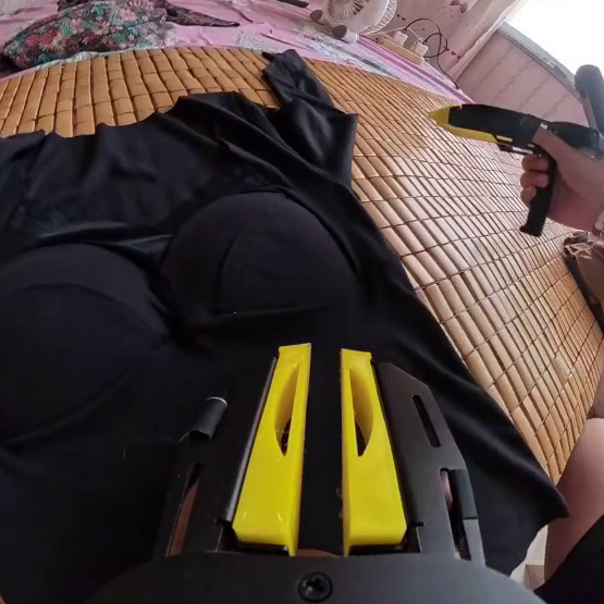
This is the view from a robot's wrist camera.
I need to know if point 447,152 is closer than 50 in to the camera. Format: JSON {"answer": true}
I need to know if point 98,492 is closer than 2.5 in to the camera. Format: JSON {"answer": false}
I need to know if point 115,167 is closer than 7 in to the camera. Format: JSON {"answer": false}
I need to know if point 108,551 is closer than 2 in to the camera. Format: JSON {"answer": false}
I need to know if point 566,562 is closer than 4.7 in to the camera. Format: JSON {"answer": false}
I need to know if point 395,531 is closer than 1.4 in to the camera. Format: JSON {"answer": false}
